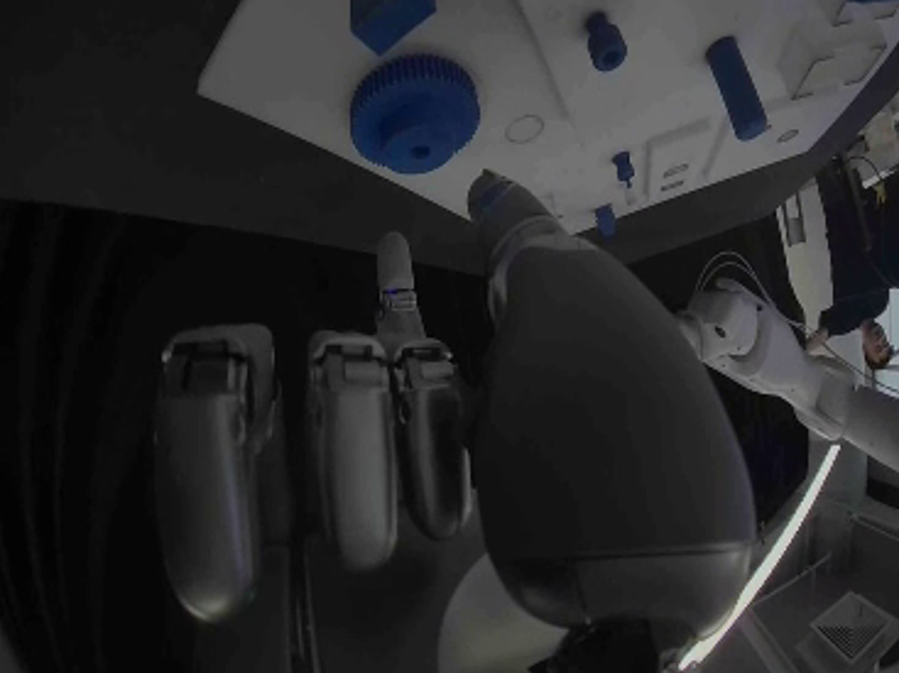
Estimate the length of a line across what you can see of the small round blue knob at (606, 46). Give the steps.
True size ≈ 1.6 cm
Edges: (594, 16), (614, 66)
Size in the image = √((614 - 594)² + (66 - 16)²) = 54 px
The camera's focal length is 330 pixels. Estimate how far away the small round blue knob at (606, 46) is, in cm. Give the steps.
Distance = focal length · true size / size in the image = 330 · 1.6 / 54 = 9.8 cm
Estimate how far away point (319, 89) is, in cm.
11.6
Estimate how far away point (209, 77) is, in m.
0.090
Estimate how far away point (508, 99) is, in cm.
15.1
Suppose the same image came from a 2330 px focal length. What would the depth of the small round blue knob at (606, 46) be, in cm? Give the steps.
Distance = focal length · true size / size in the image = 2330 · 1.6 / 54 = 69.0 cm
